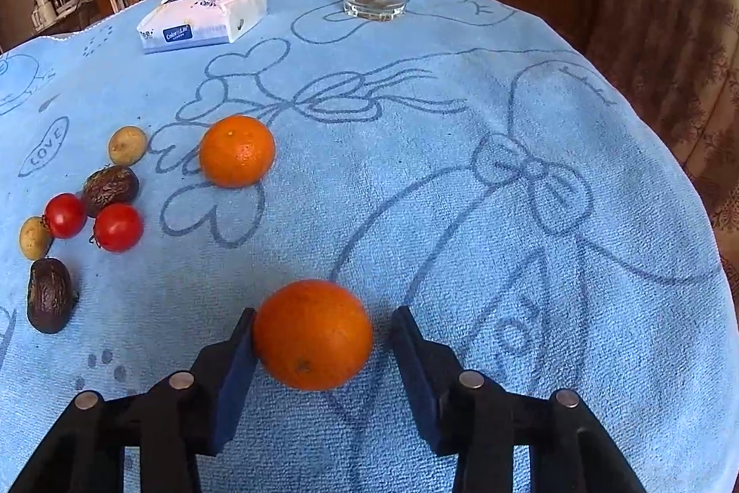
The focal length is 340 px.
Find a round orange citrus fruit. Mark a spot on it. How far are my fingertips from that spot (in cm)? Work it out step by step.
Where the fingertips would meet: pixel (329, 322), depth ≈ 12.9 cm
Round orange citrus fruit: pixel (312, 331), depth ≈ 9.6 cm
Forward = object depth - fingertip depth = 9.6 - 12.9 = -3.3 cm
Right of the fingertips ≈ -0.5 cm
Down from the fingertips ≈ -0.6 cm
Straight-line distance = √(forward² + right² + down²) = √((-3.3)² + (-0.5)² + (-0.6)²) = 3.4 cm
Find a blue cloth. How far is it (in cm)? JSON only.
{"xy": [458, 168], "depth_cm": 16.7}
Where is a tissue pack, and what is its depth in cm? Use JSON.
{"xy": [212, 10], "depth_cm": 26.0}
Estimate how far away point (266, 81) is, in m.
0.234
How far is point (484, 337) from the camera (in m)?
0.116
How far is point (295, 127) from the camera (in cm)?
19.8
